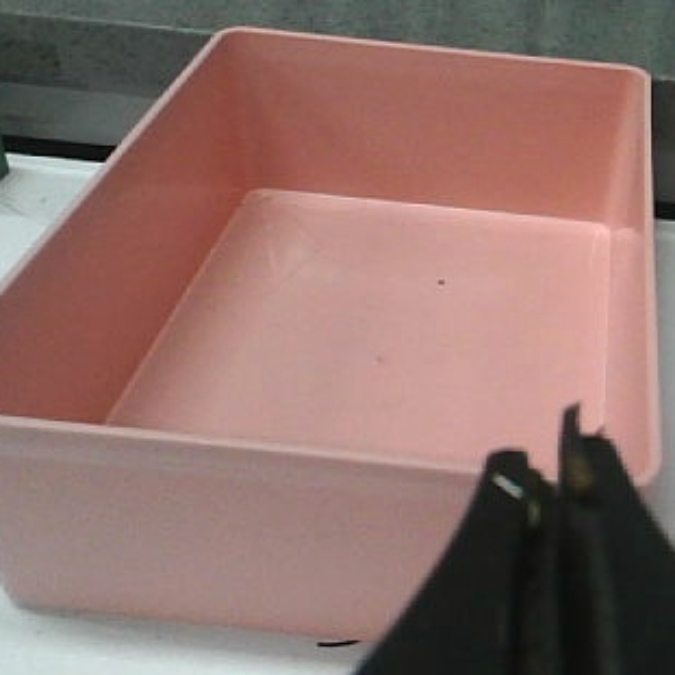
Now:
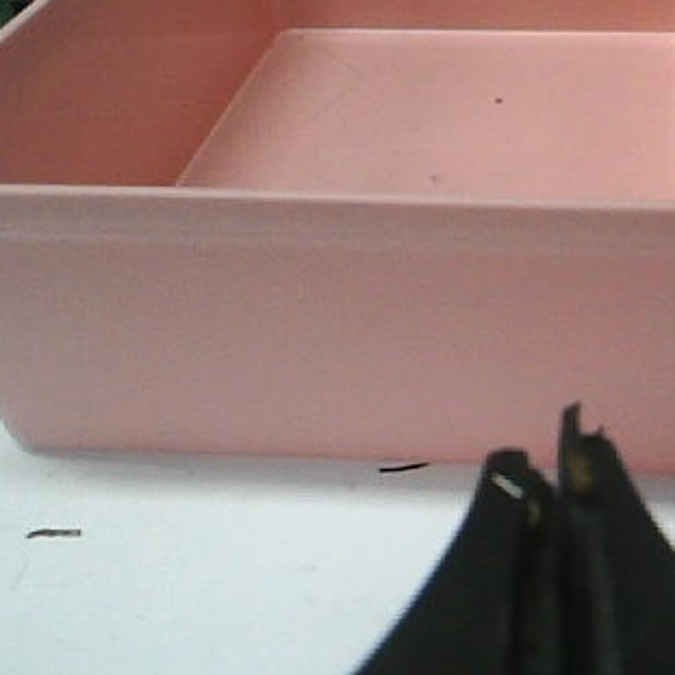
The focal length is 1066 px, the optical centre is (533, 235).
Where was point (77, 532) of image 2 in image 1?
out of view
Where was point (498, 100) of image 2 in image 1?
[439, 281]
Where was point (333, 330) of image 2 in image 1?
[294, 540]
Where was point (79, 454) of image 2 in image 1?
[62, 613]
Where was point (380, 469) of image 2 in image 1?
[319, 644]
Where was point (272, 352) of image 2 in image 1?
[241, 551]
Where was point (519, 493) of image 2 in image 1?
on the gripper
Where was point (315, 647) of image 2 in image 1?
out of view
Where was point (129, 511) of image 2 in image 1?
[105, 671]
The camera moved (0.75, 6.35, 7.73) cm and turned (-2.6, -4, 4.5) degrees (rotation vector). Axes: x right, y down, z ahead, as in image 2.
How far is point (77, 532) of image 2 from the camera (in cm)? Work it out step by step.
In image 1: out of view, so can't triangulate
Depth ≈ 30.6 cm
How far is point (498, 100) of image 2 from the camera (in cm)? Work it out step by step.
In image 1: (439, 281)
Lens distortion: small
Without the rotation = (439, 281) rotated by (2.6, 4, -4.5) degrees = (516, 237)
Shift in y = 237 − 100 = 137 px
Pixels from centre = 237 − 235 = 2 px
Depth = (focal length × move down − pixels from centre × move ahead) / shift = (1066 × 6.35 − 2 × 7.73) / 137 = (6769.1 − 15.46) / 137 = 6753.64 / 137 = 49.3 cm
